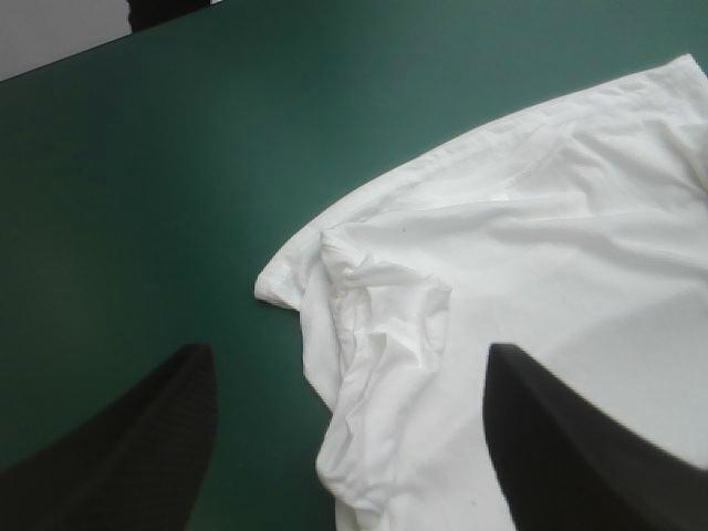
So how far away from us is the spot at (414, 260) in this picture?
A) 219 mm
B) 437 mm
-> B
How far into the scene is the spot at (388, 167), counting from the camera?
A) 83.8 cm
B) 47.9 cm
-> B
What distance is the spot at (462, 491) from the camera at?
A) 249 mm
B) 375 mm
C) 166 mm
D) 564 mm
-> B
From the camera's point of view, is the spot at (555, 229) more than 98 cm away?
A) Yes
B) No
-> B
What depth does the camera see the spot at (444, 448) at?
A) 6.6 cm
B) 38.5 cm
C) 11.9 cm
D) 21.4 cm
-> B
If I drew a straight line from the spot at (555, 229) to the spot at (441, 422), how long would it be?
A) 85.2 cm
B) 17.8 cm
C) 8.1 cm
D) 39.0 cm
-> B
